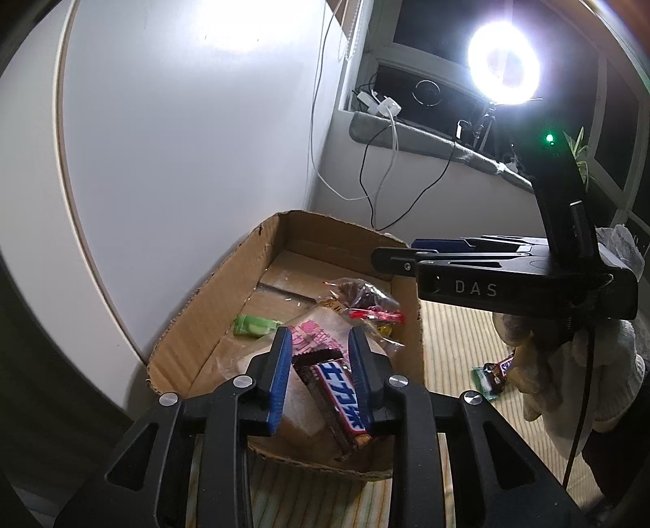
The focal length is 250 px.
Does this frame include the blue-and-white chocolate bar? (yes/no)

yes

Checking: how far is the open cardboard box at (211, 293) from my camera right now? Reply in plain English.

7.6 inches.

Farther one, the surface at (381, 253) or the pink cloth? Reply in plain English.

The camera can't see the pink cloth from here.

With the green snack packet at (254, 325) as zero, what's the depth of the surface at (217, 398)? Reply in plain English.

That's about -6.4 inches.

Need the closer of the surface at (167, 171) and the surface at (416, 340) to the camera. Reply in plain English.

That would be the surface at (167, 171).

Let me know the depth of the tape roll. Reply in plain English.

The camera can't see the tape roll from here.

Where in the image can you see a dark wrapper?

(494, 372)

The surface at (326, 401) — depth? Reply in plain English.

5.3 inches.

